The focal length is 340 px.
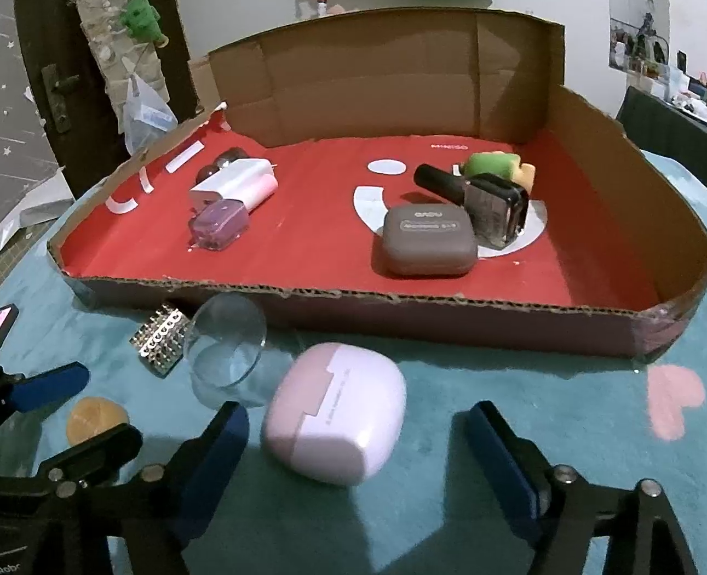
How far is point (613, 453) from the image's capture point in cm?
8.9

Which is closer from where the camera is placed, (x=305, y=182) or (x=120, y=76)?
(x=305, y=182)

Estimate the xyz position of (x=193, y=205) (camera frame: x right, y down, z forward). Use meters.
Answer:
(-0.135, -0.071, 0.255)

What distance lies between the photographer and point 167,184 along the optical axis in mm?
268

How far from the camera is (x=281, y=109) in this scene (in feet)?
1.07

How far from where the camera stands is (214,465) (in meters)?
0.08

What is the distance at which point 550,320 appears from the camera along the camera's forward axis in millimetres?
99

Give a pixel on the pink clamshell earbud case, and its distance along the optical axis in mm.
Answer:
[336, 419], 99 mm

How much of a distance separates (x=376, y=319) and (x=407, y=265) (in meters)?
0.05

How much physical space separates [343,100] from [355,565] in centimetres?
36.3

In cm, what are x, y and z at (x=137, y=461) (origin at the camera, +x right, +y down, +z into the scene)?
(-9.9, 7.6, 11.4)

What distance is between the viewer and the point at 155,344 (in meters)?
0.14

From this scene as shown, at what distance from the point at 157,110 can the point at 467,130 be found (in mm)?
1138

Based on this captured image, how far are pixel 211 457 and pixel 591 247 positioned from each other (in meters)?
0.21

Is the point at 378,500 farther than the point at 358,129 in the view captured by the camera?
No

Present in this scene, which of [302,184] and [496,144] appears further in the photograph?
[496,144]

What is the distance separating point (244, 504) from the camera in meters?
0.10

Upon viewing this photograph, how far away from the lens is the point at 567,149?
8.47 inches
